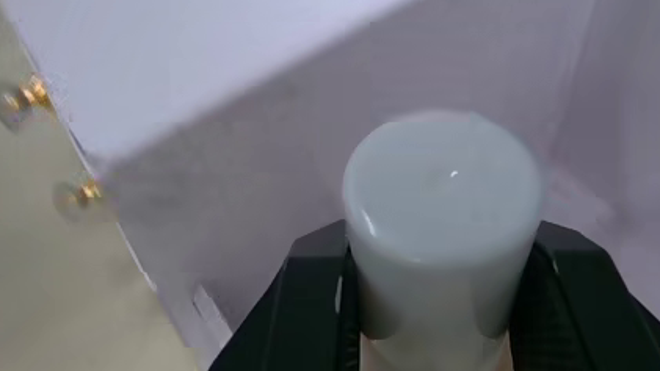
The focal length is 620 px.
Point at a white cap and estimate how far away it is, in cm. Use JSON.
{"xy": [441, 227], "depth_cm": 7.4}
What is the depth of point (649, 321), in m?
0.07
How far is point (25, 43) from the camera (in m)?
0.18
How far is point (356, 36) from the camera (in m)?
0.17
